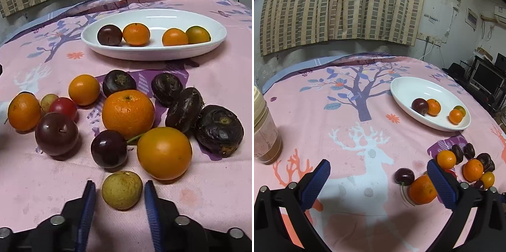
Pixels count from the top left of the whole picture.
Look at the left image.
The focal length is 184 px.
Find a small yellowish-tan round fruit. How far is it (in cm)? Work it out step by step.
Location: (121, 190)
Edge pixels: (101, 190), (142, 190)
Size in the image = 142 - 101 = 41 px
Physical size ~ 2.7 cm
Distance = focal length * physical size / size in the image = 184 * 2.7 / 41 = 12.1 cm
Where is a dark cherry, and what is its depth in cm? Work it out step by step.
Location: (109, 149)
Edge pixels: (109, 130), (109, 169)
Size in the image = 169 - 130 = 39 px
Physical size ~ 2.9 cm
Distance = focal length * physical size / size in the image = 184 * 2.9 / 39 = 13.7 cm
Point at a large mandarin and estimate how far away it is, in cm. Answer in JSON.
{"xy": [128, 114], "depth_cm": 14.0}
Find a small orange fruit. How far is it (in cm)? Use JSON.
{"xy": [175, 37], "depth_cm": 21.2}
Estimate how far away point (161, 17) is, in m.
0.34
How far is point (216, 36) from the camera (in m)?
0.25
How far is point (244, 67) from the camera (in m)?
0.20
